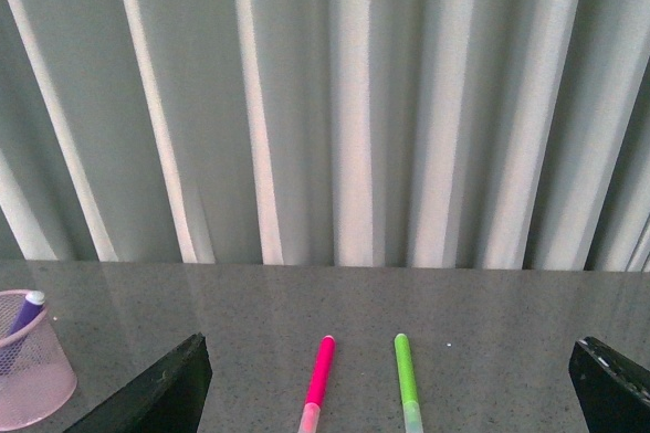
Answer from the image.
Q1. How far left or right should I steer the arm to line up with the purple pen? Tell me briefly.
A1. That's 11.6 inches left.

Q2. Estimate the distance from the camera to the purple pen. Tell me briefly.
A2. I'd say 15.6 inches.

